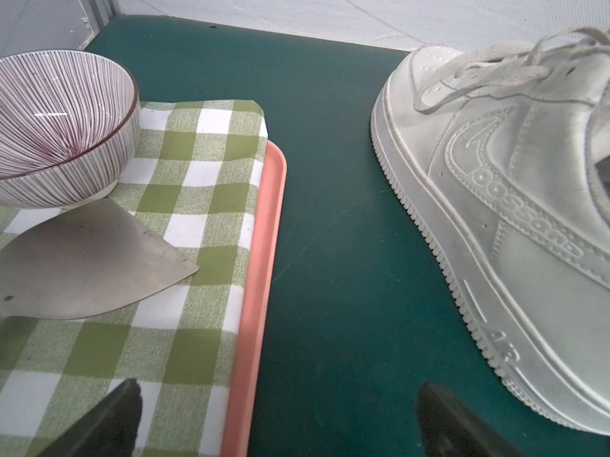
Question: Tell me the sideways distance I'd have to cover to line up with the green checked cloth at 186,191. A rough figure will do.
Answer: 7 cm left.

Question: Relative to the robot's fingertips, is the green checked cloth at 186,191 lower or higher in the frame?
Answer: Higher.

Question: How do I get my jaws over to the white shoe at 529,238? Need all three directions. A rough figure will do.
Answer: 11 cm right, 3 cm up, 5 cm forward.

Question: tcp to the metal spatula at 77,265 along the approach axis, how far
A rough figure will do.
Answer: About 6 cm.

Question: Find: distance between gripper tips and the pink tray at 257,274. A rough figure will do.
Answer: About 8 cm.

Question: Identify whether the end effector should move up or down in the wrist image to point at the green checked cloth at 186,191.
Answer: Up.

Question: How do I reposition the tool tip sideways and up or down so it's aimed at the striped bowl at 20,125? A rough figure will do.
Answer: 17 cm left, 7 cm up.

